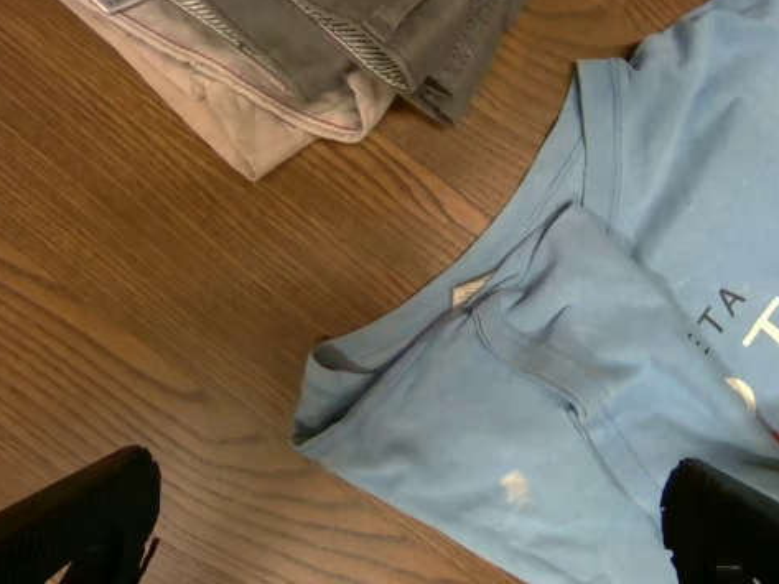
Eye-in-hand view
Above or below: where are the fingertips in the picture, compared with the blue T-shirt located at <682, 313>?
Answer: below
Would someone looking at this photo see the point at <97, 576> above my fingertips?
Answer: no
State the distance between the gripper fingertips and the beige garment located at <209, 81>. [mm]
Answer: 223 mm
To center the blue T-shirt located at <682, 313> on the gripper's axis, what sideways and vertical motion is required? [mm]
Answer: right 140 mm and down 62 mm
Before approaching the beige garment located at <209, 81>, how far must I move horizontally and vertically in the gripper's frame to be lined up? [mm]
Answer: left 96 mm and up 50 mm
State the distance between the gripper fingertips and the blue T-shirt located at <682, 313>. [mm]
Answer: 232 mm
